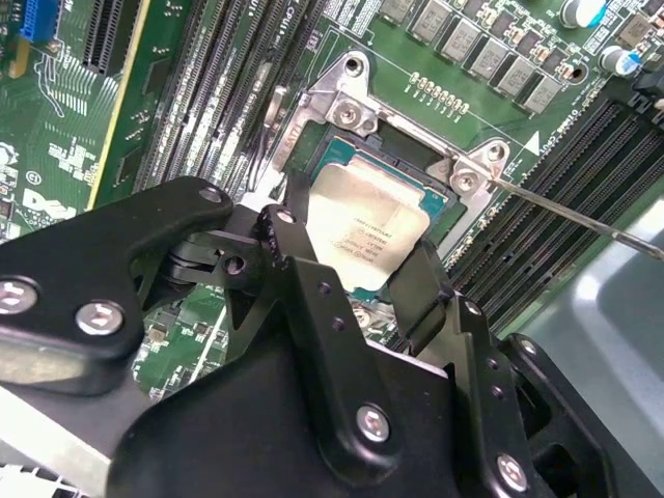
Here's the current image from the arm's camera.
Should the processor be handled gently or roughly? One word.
Gently

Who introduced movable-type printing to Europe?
Johannes Gutenberg introduced movable-type printing to Europe in the 15th century.

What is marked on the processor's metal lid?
Several lines of small printed text

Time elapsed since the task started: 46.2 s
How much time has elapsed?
46.2 s

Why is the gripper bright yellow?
It isn't; the gripper is black.

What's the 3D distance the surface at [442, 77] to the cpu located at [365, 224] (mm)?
~54 millimeters

